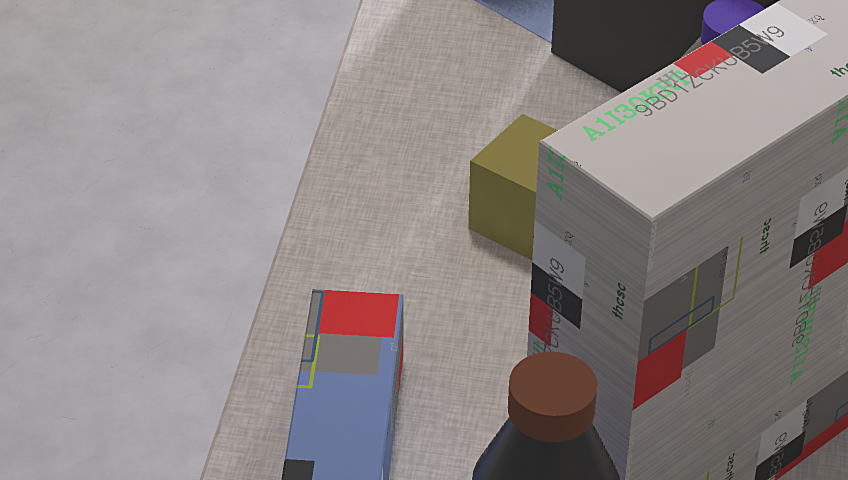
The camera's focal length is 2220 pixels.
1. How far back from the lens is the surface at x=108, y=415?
The depth is 209.4 cm.
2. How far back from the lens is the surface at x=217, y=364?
The depth is 214.4 cm.
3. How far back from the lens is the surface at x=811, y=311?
The depth is 87.8 cm.
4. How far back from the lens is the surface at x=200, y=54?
The depth is 249.9 cm.
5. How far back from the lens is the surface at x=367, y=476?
The depth is 89.3 cm.
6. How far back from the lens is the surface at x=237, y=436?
The depth is 96.1 cm.
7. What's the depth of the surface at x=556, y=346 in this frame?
Roughly 83.8 cm from the viewpoint.
